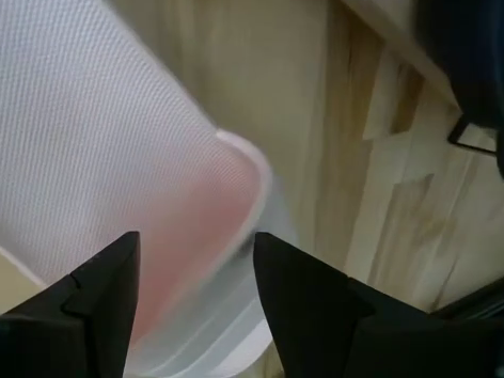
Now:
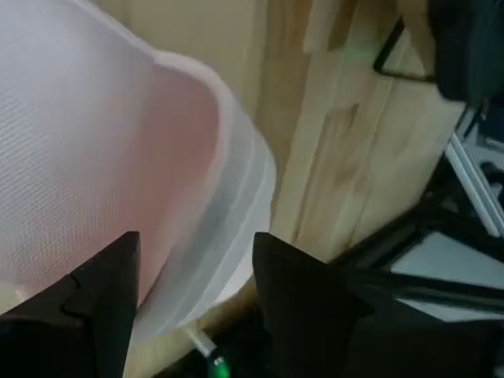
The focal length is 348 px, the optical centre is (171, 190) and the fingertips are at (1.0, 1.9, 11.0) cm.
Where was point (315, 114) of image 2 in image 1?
[382, 189]
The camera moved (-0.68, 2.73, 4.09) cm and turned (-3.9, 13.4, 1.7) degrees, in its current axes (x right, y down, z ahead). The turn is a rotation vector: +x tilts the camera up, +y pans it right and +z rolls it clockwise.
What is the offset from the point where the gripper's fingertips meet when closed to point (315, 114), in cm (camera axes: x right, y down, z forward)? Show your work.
Same point in image 1: (382, 189)
Lens distortion: small
With the camera's turn undone = (382, 189) rotated by (3.9, -13.4, -1.7) degrees = (283, 162)
Shift in y = 162 − 114 = 48 px
Pixels from centre = 162 − 190 = -28 px
Depth = (focal length × move down − pixels from centre × move ahead) ÷ shift = (348 × 2.73 − (-28) × 4.09) ÷ 48 = (950.04 − (-114.52)) ÷ 48 = 1064.56 ÷ 48 = 22.2 cm
Right of the camera = (x − centre x) × depth ÷ focal length = (315 − 171) × 22.2 ÷ 348 = 9.2 cm
Down from the camera = (y − centre y) × depth ÷ focal length = (114 − 190) × 22.2 ÷ 348 = -4.8 cm
Offset = (right, down, depth) − fingertips = (9.2, -4.8, 22.2) − (1.0, 1.9, 11.0) = (8.2, -6.7, 11.2) cm
Between the fingers? no
